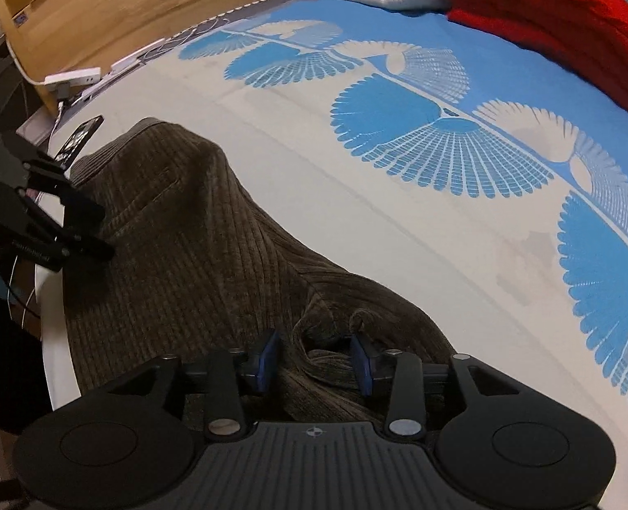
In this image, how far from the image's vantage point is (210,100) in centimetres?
42.1

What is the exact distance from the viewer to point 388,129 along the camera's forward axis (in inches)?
12.49

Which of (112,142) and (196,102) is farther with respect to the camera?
(196,102)

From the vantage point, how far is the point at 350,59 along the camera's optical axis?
0.43 metres

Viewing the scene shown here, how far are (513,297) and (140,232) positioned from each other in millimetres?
308

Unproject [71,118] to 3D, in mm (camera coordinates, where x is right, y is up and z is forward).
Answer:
(-607, 351, 536)

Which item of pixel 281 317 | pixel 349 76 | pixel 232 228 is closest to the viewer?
pixel 281 317

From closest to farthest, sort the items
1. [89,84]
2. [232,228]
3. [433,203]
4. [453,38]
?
[232,228] → [433,203] → [453,38] → [89,84]

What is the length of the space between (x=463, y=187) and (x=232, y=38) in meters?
0.68

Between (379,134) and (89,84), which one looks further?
(89,84)

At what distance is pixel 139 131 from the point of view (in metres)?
0.25

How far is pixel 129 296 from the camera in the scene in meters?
0.19

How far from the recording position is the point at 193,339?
0.17 meters

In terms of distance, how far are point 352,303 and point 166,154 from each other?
0.21 m

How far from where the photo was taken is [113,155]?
0.810 ft

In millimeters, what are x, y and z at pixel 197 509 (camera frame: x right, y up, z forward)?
(-18, -39, 33)

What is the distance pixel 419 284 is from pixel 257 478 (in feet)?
0.65

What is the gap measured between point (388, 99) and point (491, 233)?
224 mm

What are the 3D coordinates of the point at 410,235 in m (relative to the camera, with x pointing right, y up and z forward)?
(0.078, 0.016, 0.243)

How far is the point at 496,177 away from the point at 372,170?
0.423 ft

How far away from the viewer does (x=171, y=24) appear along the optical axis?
2.309ft

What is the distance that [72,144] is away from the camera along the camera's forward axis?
438 mm

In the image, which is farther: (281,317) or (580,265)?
(580,265)
